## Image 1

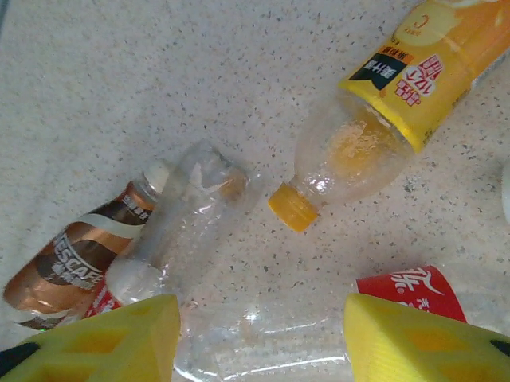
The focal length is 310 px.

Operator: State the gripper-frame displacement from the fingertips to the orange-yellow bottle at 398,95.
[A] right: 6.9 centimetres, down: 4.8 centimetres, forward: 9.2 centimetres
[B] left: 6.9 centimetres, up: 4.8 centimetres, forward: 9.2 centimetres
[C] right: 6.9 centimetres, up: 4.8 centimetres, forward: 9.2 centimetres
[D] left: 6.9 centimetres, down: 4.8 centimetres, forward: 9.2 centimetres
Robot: C
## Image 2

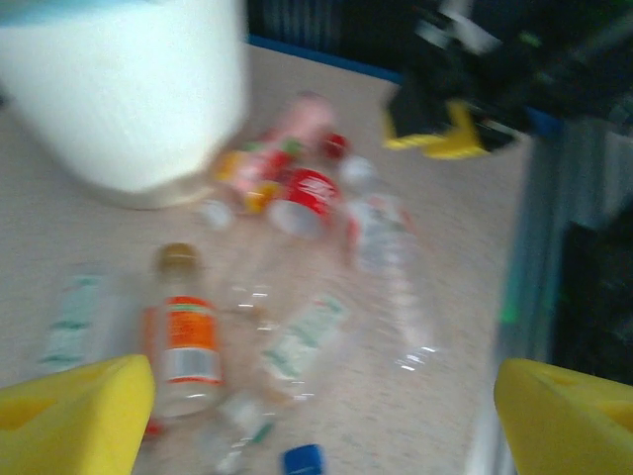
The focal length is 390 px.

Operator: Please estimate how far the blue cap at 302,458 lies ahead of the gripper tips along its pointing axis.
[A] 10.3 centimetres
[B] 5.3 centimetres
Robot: A
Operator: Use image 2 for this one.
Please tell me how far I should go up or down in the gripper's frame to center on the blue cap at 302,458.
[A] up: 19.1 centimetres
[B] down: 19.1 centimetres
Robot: B
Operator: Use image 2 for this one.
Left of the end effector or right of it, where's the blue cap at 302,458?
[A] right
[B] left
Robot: B
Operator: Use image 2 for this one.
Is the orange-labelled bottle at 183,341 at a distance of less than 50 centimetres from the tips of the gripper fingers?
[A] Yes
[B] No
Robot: A
